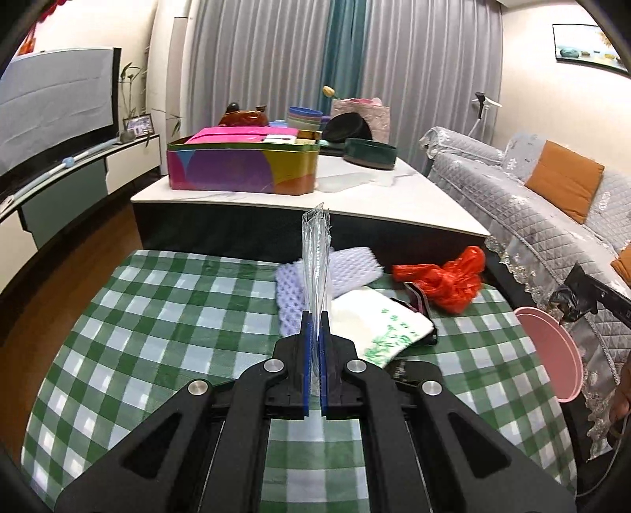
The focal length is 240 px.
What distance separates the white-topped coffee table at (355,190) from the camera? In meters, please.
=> 0.398 meters
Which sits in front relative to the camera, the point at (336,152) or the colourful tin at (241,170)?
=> The colourful tin at (241,170)
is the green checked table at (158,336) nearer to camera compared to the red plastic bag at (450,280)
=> Yes
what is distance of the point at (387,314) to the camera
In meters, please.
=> 0.232 meters
